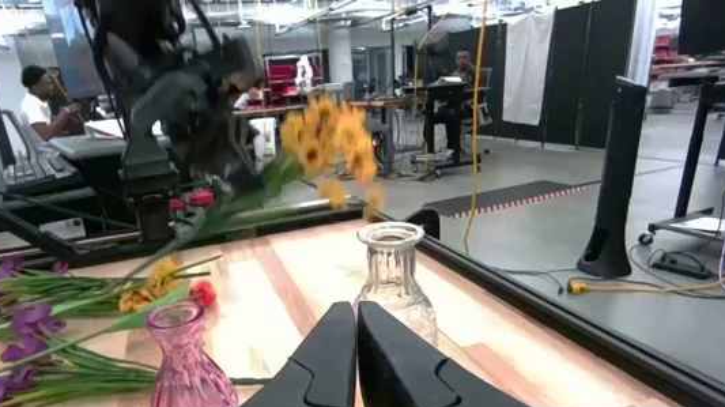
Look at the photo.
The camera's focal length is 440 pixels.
Query: From the tips of the fingers, how far forward along the approach axis is the small purple vase seen at (193, 385)?
Result: ~15.0 cm
Query: left or right of the jaws: the small purple vase seen at (193, 385)
Result: left
Query: In the end effector frame, what up/down move lines me up with the small purple vase seen at (193, 385)?
Result: down 13.5 cm
